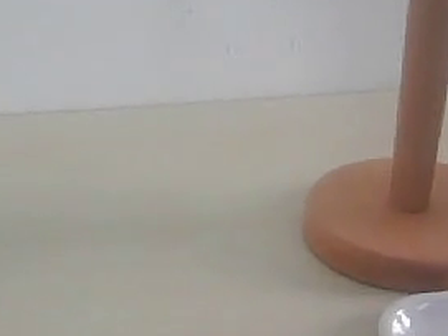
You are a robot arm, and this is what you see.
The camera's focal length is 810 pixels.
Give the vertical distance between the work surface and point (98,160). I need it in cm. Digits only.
0
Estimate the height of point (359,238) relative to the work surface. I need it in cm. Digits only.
2
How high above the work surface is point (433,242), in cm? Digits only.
2
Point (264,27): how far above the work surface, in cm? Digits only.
6
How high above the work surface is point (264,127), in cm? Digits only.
0
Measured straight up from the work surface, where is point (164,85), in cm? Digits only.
2
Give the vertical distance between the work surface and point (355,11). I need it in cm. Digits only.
7
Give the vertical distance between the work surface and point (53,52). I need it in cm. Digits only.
5
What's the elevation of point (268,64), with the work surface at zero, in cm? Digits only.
3
